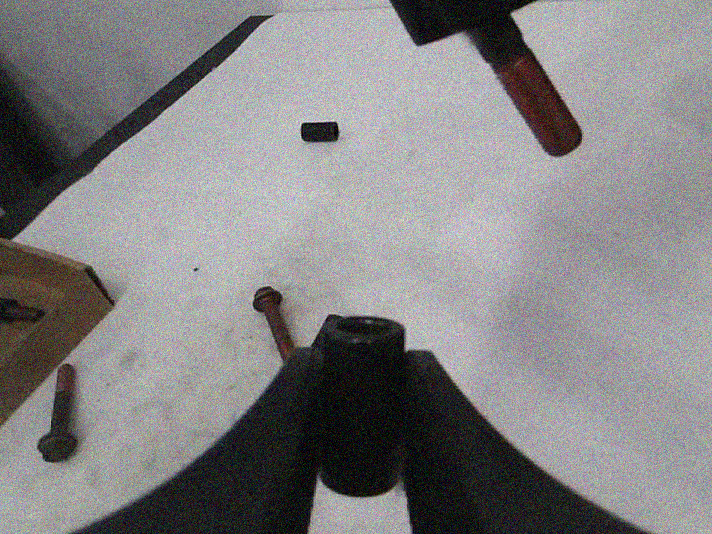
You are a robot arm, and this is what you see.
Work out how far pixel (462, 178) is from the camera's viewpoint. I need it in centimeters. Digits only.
43.3
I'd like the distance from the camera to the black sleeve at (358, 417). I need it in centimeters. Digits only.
10.6
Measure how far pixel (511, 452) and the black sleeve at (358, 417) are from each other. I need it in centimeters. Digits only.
3.5
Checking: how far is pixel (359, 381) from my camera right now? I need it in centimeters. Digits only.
10.6
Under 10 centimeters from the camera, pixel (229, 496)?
yes
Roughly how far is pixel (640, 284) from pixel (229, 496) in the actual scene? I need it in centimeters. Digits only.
31.4
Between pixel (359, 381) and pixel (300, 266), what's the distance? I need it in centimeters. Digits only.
29.8
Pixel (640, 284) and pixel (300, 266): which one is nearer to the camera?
pixel (640, 284)
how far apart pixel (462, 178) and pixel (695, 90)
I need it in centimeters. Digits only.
20.5
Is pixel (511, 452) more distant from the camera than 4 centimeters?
yes
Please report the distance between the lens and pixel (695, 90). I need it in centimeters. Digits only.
44.9
